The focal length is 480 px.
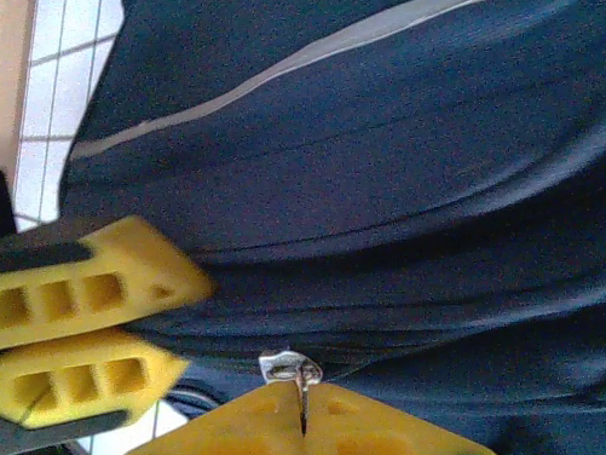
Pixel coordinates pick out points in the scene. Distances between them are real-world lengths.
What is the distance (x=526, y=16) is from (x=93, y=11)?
520 mm

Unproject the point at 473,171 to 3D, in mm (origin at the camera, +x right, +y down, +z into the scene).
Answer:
(35, -11, 98)

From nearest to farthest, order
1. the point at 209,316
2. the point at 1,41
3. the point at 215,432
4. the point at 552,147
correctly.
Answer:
the point at 215,432 → the point at 552,147 → the point at 209,316 → the point at 1,41

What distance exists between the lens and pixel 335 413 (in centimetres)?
7.7

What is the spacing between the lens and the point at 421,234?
4.06 inches

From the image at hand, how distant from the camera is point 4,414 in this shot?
126 mm

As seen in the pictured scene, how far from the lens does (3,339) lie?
12.0 cm

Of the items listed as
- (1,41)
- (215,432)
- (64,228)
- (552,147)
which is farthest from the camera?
(1,41)

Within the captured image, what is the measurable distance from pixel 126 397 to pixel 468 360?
9.3cm

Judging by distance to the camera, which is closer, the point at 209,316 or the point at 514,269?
the point at 514,269

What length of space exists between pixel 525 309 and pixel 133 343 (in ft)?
0.328

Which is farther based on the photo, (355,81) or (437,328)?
(355,81)

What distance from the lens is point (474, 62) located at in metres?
0.104

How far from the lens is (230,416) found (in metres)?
0.075

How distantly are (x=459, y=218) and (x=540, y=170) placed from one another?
0.018 m

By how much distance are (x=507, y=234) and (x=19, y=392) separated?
0.424ft

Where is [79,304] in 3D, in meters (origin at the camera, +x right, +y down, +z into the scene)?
(-0.060, 0.021, 0.126)

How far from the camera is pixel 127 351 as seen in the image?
132 millimetres

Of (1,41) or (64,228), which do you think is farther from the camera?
(1,41)

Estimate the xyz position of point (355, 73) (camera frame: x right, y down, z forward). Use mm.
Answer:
(13, -39, 122)

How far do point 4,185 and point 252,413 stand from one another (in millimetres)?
145

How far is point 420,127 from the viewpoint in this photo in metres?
0.110

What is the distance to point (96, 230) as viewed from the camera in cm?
13.2
